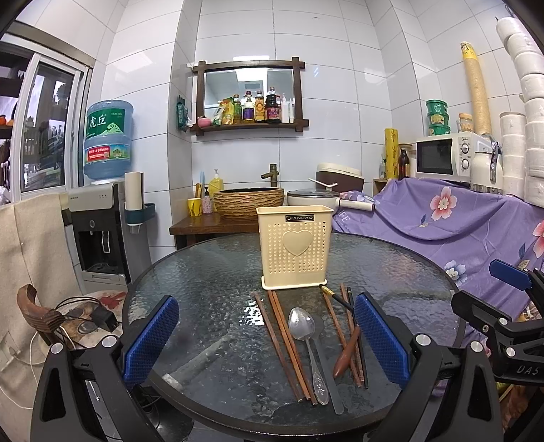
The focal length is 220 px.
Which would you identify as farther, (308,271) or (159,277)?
(159,277)

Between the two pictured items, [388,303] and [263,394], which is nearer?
[263,394]

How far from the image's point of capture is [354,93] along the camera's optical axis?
1349mm

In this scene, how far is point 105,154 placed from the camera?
2.453ft

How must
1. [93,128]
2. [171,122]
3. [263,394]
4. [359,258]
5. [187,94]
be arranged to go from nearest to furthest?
1. [263,394]
2. [359,258]
3. [93,128]
4. [171,122]
5. [187,94]

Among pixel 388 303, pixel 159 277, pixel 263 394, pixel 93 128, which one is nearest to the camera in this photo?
pixel 263 394

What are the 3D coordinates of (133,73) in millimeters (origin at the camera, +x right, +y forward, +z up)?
(-792, 868, 871)

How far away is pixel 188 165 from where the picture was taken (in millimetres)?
1317

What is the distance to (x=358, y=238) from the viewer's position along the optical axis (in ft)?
2.463

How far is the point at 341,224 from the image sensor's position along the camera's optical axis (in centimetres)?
104.2

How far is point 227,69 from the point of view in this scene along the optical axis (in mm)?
1256

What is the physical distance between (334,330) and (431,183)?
3.327ft

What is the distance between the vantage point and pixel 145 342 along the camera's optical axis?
69mm

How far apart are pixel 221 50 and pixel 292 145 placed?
917 mm

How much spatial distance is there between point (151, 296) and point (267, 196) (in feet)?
2.528

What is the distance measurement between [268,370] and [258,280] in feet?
0.817

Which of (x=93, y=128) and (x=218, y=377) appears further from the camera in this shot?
(x=93, y=128)

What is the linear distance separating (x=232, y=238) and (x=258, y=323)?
0.507 meters

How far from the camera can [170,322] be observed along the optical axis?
0.094 metres

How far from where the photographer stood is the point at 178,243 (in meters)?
1.095

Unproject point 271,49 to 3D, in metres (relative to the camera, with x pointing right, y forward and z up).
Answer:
(0.003, 1.249, 1.256)

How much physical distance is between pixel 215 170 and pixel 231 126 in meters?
0.312

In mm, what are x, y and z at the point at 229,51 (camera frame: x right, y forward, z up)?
(-297, 1235, 1247)
